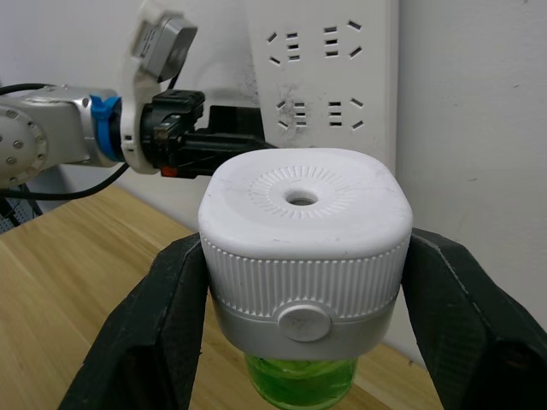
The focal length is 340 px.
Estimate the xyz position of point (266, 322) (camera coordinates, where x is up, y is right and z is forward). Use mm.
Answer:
(-28, -2, 81)

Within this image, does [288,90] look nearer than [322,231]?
No

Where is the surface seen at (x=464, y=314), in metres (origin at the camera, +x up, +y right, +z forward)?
(-0.021, 0.037, 0.064)

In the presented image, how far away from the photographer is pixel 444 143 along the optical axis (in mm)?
217

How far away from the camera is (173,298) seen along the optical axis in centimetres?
6.8

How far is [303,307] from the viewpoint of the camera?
0.250ft

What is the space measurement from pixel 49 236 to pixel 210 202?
1.856 feet

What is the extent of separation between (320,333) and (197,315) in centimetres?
3.0

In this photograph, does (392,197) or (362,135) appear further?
(362,135)

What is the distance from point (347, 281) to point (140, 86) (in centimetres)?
19.2

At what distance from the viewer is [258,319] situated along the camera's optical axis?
8.1 cm

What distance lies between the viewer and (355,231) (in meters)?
0.074

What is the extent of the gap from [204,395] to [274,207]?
0.301m

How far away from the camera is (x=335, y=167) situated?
0.106 meters

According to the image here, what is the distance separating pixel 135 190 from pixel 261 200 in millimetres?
576

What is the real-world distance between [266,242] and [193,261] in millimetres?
23

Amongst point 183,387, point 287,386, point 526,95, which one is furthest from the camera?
point 526,95

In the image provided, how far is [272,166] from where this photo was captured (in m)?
0.109

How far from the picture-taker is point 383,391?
310 millimetres

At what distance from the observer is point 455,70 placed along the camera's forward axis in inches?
7.64

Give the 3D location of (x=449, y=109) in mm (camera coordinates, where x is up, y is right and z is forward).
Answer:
(58, 109, 206)

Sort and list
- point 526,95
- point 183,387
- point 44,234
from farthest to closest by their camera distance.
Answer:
point 44,234 → point 526,95 → point 183,387

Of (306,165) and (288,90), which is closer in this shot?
(306,165)
